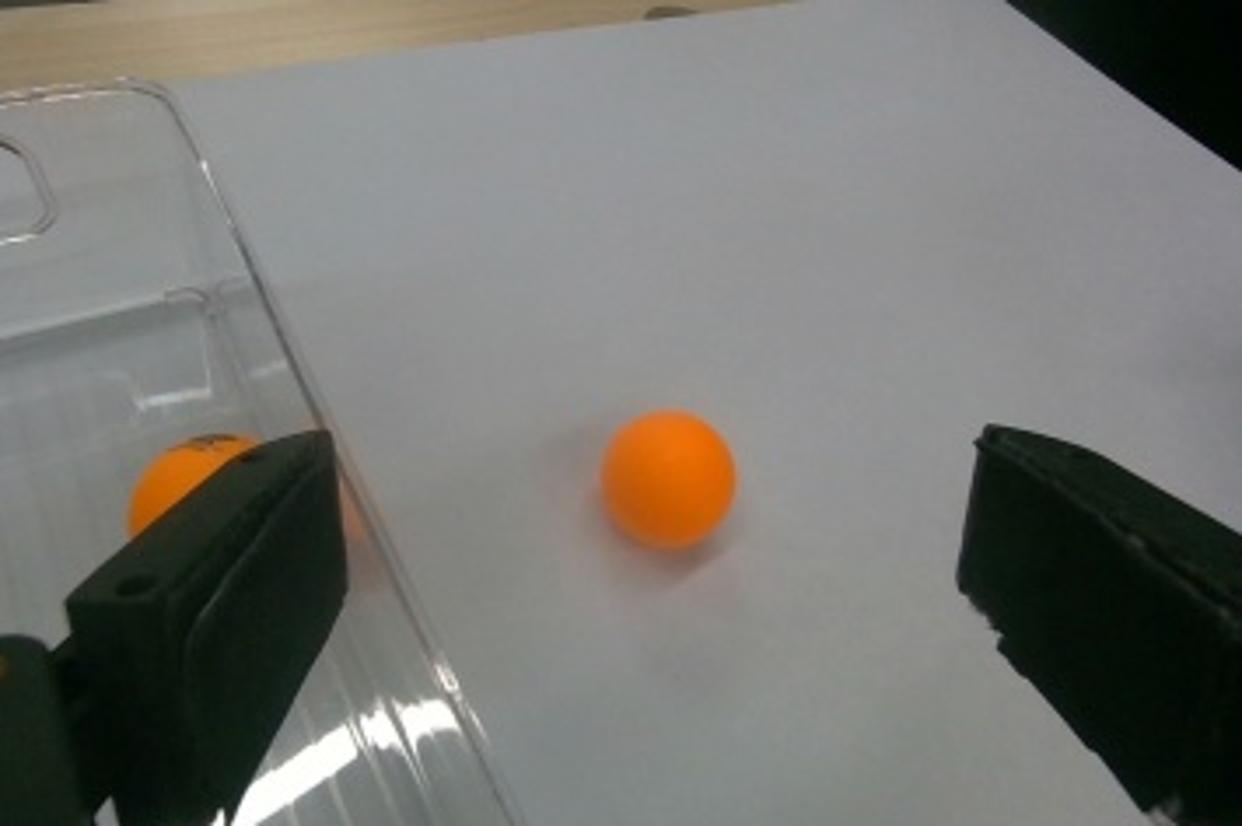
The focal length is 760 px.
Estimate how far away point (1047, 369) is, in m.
0.322
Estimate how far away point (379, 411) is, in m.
0.244
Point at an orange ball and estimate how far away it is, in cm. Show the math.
Location: (666, 463)
Edge pixels: (668, 411), (668, 547)
Size in pixels = 547 - 411 = 136 px
Real size ≈ 3.9 cm
Distance from the camera = focal length * real size / size in pixels = 760 * 3.9 / 136 = 21.8 cm
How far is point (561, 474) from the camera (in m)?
0.245
